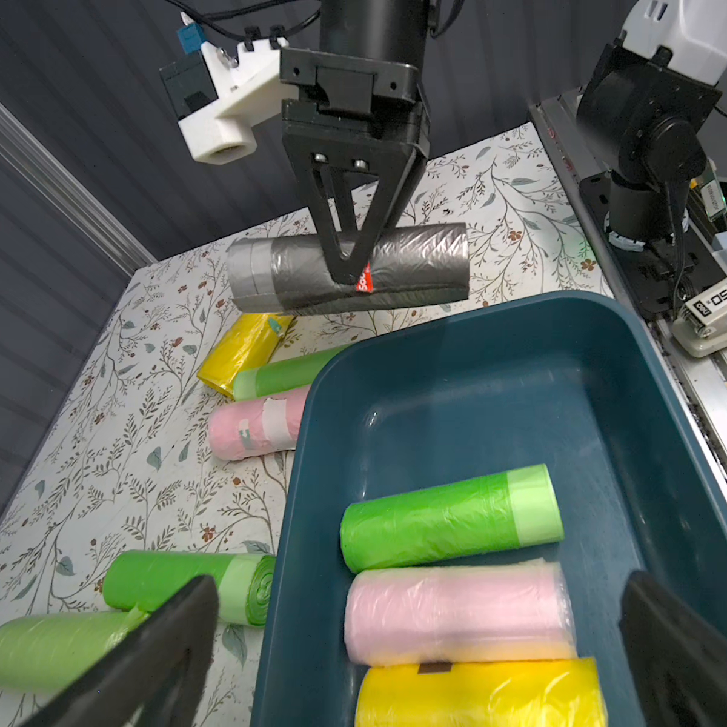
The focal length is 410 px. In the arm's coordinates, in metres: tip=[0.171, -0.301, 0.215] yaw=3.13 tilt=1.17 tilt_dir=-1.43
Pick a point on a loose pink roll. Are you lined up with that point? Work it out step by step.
Loose pink roll: at (250, 428)
Spot straight below the gripper: (519, 656)
Offset right in the image: about -0.210 m
Offset up in the image: about 0.164 m
Image right, in the arm's axes = (cos(yaw), sin(yaw)) = (cos(3.13), sin(3.13)) = (-1.000, 0.012)
Image up, in the arm's axes = (-sin(yaw), cos(yaw)) = (-0.012, -1.000)
Move = offset right * image right + offset up * image up = -0.210 * (-1.000, 0.012) + 0.164 * (-0.012, -1.000) = (0.208, -0.167) m
New position = tip + move = (0.171, -0.301) + (0.208, -0.167) = (0.379, -0.468) m
Length of the move = sqrt(0.208^2 + (-0.167)^2) = 0.267 m
Lined up (within 0.02 m)? 0.267 >= 0.02, so no
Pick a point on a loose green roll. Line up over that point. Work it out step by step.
Loose green roll: at (288, 374)
Spot straight below the gripper: (519, 656)
Offset right in the image: about -0.187 m
Offset up in the image: about 0.218 m
Image right, in the arm's axes = (cos(yaw), sin(yaw)) = (cos(3.13), sin(3.13)) = (-1.000, 0.012)
Image up, in the arm's axes = (-sin(yaw), cos(yaw)) = (-0.012, -1.000)
Move = offset right * image right + offset up * image up = -0.187 * (-1.000, 0.012) + 0.218 * (-0.012, -1.000) = (0.184, -0.220) m
New position = tip + move = (0.171, -0.301) + (0.184, -0.220) = (0.355, -0.521) m
Length of the move = sqrt(0.184^2 + (-0.220)^2) = 0.287 m
Lined up already (within 0.02 m)? 0.287 >= 0.02, so no
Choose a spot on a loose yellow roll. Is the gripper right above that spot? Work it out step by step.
Loose yellow roll: at (244, 349)
Spot straight below the gripper: (519, 656)
Offset right in the image: about -0.248 m
Offset up in the image: about 0.262 m
Image right, in the arm's axes = (cos(yaw), sin(yaw)) = (cos(3.13), sin(3.13)) = (-1.000, 0.012)
Image up, in the arm's axes = (-sin(yaw), cos(yaw)) = (-0.012, -1.000)
Move = offset right * image right + offset up * image up = -0.248 * (-1.000, 0.012) + 0.262 * (-0.012, -1.000) = (0.245, -0.265) m
New position = tip + move = (0.171, -0.301) + (0.245, -0.265) = (0.416, -0.566) m
Length of the move = sqrt(0.245^2 + (-0.265)^2) = 0.361 m
Lined up (within 0.02 m)? 0.361 >= 0.02, so no
